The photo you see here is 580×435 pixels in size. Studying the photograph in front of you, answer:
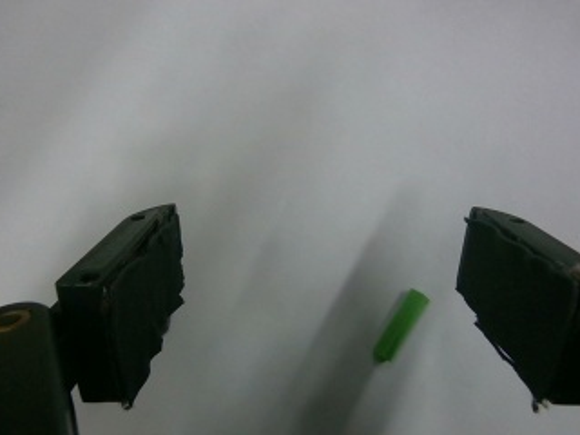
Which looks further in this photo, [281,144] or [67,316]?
[281,144]

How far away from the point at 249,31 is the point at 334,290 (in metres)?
0.106

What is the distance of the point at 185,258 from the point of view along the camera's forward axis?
0.443 feet

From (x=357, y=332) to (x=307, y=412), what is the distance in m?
0.030

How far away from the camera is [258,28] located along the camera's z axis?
0.157 meters

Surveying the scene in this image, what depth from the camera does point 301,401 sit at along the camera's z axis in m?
0.125

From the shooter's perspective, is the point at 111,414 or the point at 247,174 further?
the point at 247,174

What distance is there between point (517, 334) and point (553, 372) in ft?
0.033

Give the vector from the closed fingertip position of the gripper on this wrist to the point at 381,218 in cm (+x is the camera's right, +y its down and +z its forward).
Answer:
(2.4, -0.7, 2.5)

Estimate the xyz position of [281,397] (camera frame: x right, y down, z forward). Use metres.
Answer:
(-0.003, 0.058, 0.125)

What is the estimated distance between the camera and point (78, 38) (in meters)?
0.155

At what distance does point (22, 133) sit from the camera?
146 millimetres

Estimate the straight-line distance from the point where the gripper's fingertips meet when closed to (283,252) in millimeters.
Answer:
25

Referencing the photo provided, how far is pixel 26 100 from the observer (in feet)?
0.488

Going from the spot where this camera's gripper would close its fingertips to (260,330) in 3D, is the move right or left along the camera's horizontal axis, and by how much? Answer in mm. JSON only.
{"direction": "left", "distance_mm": 18}

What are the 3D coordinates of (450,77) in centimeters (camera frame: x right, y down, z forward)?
(6.2, -5.4, 15.2)

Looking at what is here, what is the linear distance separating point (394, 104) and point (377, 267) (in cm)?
6.2

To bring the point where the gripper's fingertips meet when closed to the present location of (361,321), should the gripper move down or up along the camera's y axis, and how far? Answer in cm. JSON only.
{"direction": "down", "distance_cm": 2.7}

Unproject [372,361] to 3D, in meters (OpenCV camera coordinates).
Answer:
(0.027, 0.047, 0.128)

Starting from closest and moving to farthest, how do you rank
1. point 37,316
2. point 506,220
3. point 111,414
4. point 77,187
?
1. point 37,316
2. point 506,220
3. point 111,414
4. point 77,187

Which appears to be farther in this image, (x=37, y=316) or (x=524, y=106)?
(x=524, y=106)

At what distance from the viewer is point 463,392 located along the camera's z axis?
0.126 meters

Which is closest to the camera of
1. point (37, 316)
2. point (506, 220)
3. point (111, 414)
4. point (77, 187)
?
point (37, 316)

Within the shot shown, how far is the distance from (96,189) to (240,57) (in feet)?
0.242

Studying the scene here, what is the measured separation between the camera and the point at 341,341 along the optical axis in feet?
0.424

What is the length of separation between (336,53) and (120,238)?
11.4cm

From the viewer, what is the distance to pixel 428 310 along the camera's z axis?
0.132 metres
